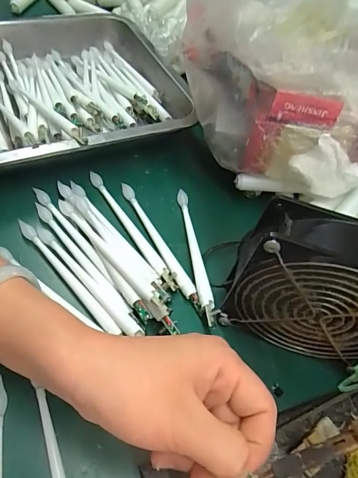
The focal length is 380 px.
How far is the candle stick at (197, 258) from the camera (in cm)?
35.0
